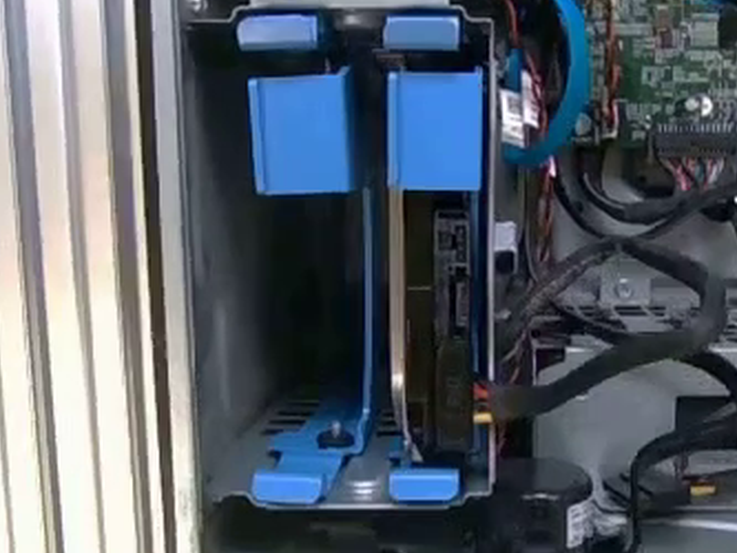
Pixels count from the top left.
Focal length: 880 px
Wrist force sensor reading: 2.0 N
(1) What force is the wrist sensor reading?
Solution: 2.0 N
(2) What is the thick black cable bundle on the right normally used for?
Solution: It carries power or signals between parts of the machine.
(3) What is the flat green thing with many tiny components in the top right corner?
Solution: A circuit board
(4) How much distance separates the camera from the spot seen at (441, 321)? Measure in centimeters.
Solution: 20.8
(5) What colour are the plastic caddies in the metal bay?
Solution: Blue
